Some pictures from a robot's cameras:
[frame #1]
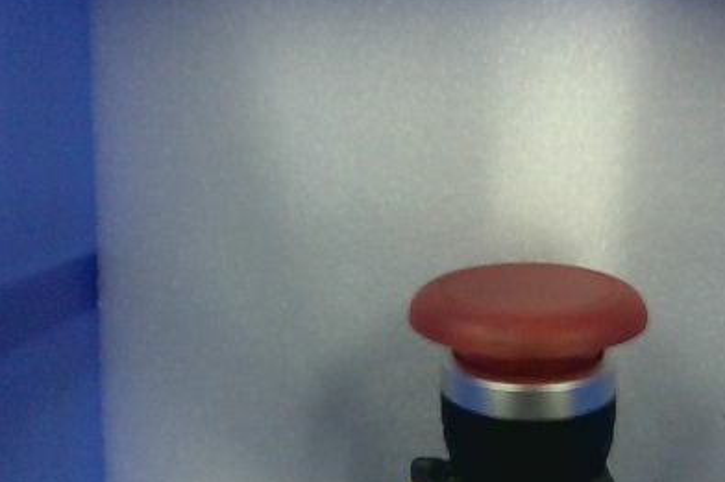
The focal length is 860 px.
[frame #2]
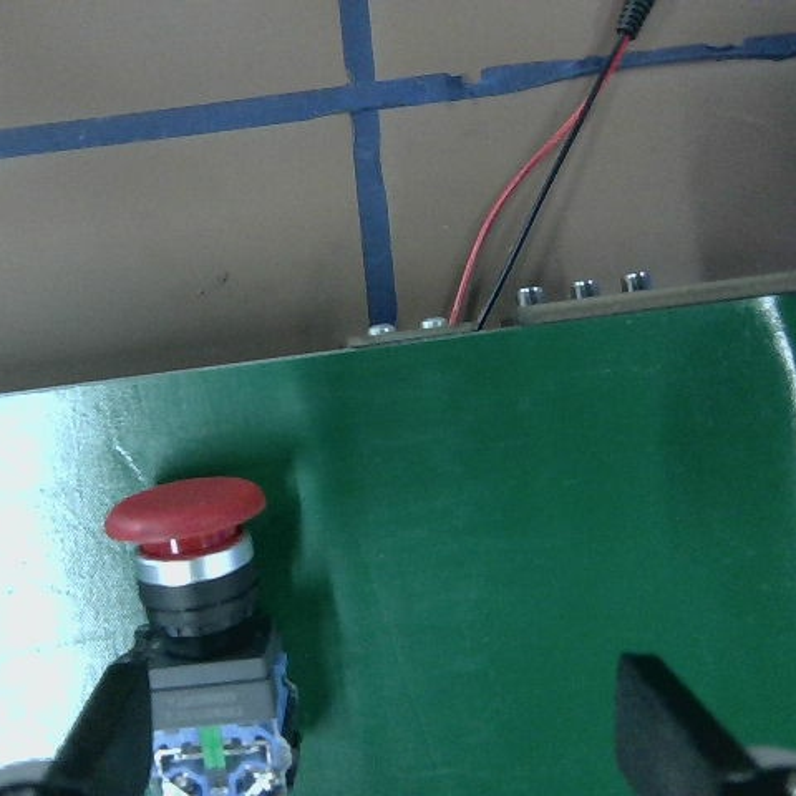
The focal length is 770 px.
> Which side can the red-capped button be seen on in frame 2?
left
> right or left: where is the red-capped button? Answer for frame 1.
right
